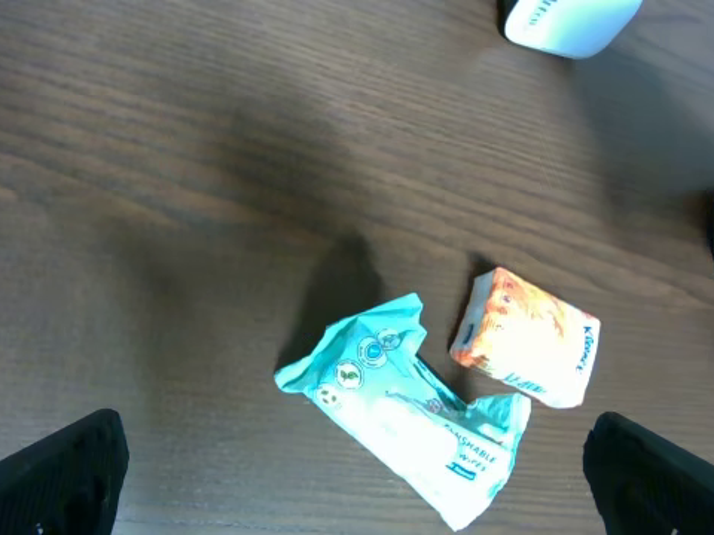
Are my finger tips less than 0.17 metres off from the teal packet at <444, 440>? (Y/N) Y
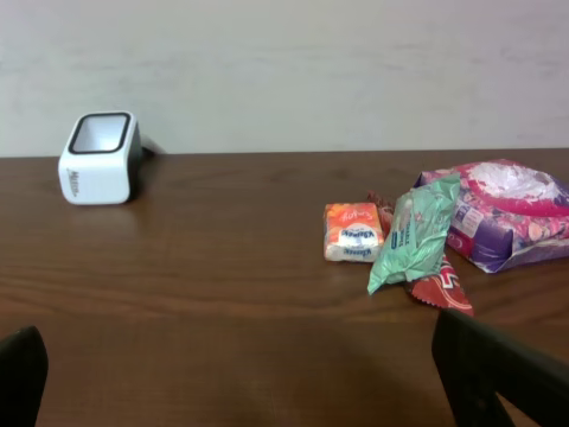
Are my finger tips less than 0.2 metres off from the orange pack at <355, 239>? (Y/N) N
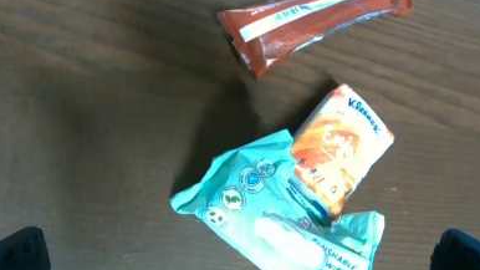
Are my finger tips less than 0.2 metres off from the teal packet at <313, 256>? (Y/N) Y
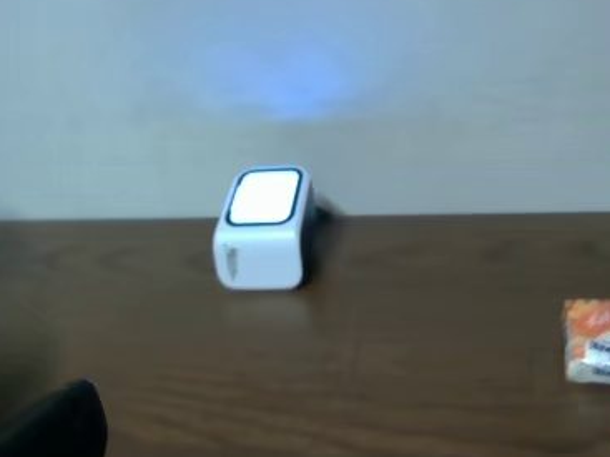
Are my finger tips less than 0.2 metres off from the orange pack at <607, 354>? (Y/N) N
